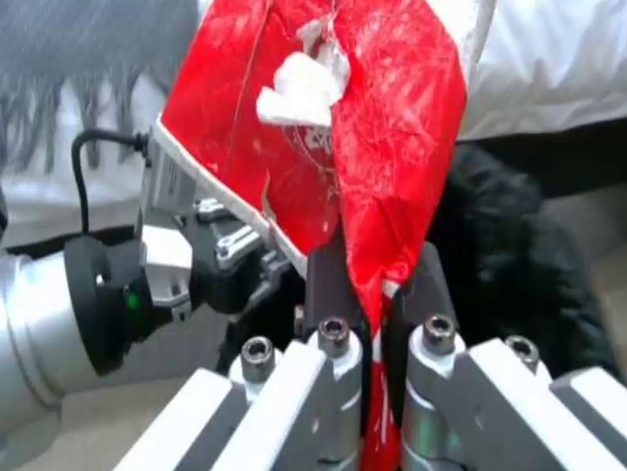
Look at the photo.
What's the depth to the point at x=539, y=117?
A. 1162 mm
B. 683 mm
B. 683 mm
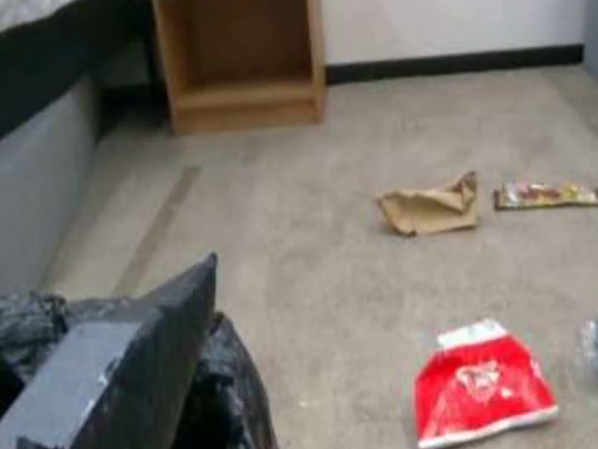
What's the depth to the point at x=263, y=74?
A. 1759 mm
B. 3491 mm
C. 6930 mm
A. 1759 mm
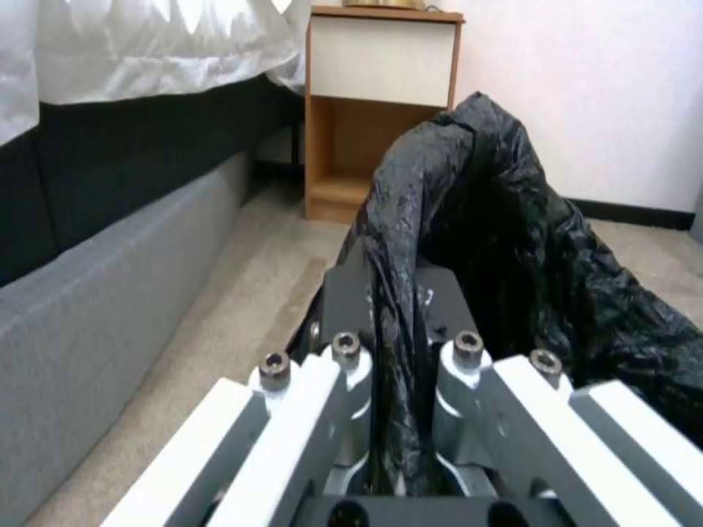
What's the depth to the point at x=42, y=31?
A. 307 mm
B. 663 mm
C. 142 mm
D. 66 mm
A. 307 mm
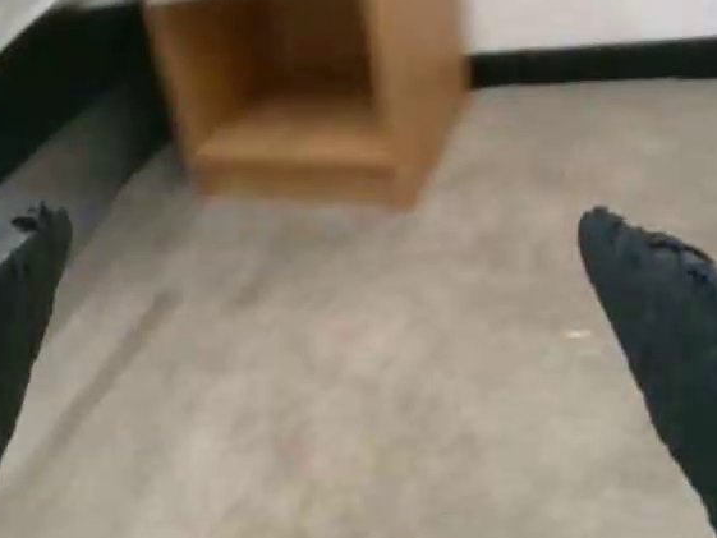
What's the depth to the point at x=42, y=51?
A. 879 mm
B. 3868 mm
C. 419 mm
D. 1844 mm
A. 879 mm
